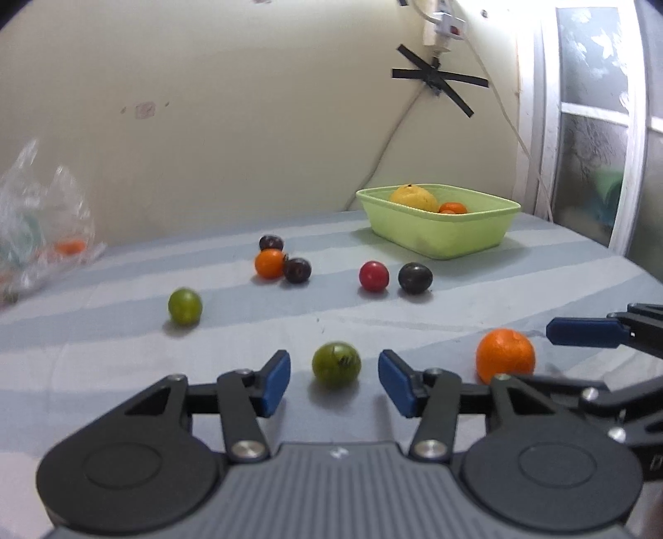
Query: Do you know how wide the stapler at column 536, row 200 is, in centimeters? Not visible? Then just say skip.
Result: skip
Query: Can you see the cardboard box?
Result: Nope.
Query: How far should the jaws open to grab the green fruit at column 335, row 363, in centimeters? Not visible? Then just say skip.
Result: 2.6 cm.
